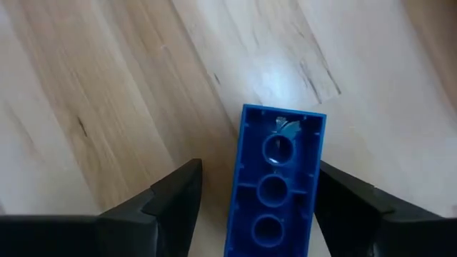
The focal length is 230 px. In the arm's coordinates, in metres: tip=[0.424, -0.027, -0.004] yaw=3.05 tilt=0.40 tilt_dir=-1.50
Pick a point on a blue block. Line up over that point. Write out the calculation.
Blue block: at (281, 133)
Where the gripper would land: (253, 169)
Offset right in the image ≈ 0.010 m
Offset up in the image ≈ 0.016 m
Image right, in the arm's axes = (cos(yaw), sin(yaw)) = (cos(3.05), sin(3.05)) = (-0.996, 0.091)
Image up, in the arm's axes = (-sin(yaw), cos(yaw)) = (-0.091, -0.996)
Move = offset right * image right + offset up * image up = 0.010 * (-0.996, 0.091) + 0.016 * (-0.091, -0.996) = (-0.011, -0.015) m
Target = tip + move = (0.424, -0.027) + (-0.011, -0.015) = (0.413, -0.042) m
Distance to move = sqrt((-0.011)^2 + (-0.015)^2) = 0.019 m
Already lined up (within 0.02 m)? 0.019 < 0.02, so yes
